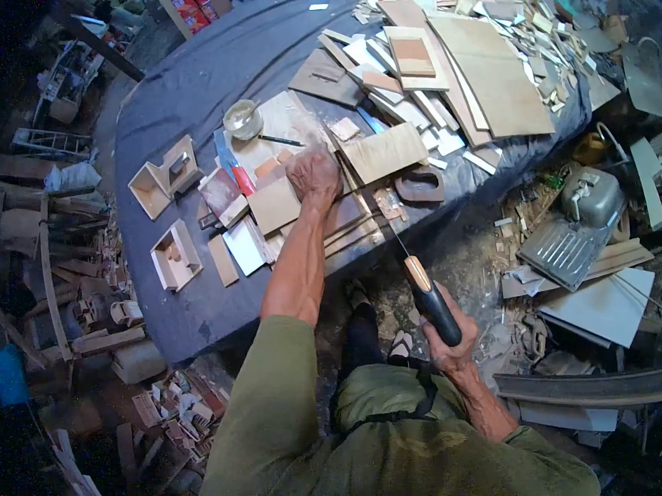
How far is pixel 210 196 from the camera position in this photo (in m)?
0.510

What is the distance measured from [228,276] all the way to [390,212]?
0.387 metres

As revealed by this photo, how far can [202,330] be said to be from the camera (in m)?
0.559

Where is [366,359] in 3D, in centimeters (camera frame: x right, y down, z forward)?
(17.1, 56.4, 119.1)

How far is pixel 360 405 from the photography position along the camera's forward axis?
1.459ft

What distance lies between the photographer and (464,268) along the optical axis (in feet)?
3.946

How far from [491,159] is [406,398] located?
556 mm

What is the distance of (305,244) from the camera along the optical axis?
0.356 m

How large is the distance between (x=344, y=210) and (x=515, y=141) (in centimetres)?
46.9

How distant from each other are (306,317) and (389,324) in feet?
3.411

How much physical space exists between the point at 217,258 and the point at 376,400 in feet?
1.520

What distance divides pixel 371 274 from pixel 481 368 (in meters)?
0.866

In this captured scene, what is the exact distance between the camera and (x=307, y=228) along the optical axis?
378 mm

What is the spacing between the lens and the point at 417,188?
0.505 meters

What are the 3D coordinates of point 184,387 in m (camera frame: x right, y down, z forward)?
(-1.024, 0.934, 1.319)

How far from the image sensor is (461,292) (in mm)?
1182

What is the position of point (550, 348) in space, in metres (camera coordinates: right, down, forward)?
(1.225, 0.586, 0.948)

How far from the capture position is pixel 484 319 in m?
1.131
